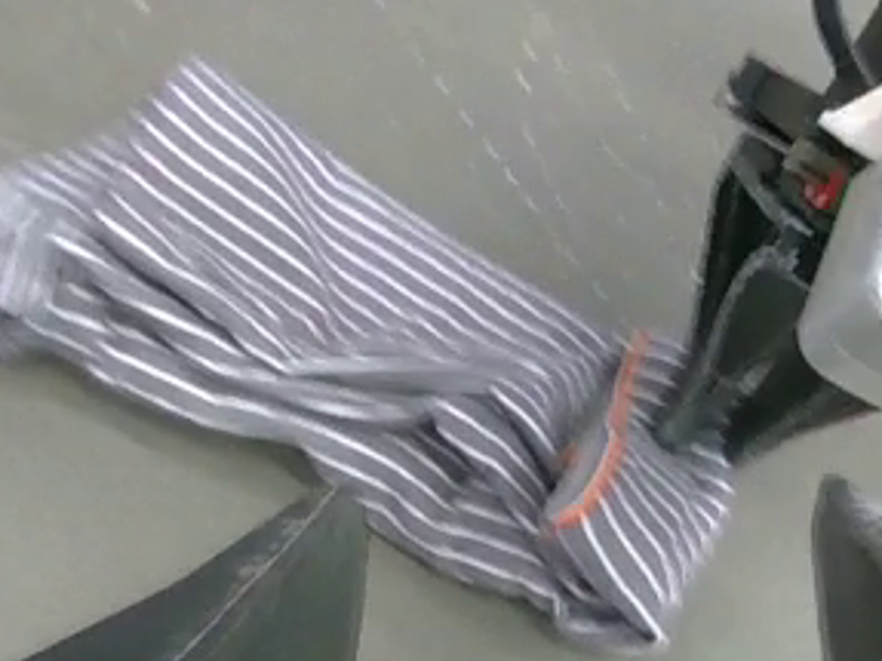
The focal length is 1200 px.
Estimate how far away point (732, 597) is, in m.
0.341
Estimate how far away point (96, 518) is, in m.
0.294
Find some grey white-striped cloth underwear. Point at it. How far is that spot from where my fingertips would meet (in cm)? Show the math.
Where the fingertips would meet: at (582, 513), depth ≈ 14.9 cm
Grey white-striped cloth underwear: at (195, 256), depth ≈ 34.0 cm
Ahead = object depth - fingertip depth = 34.0 - 14.9 = 19.1 cm
Right of the fingertips ≈ -10.9 cm
Down from the fingertips ≈ -4.8 cm
Straight-line distance = √(ahead² + right² + down²) = √(19.1² + (-10.9)² + (-4.8)²) = 22.5 cm
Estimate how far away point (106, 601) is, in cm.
28.5
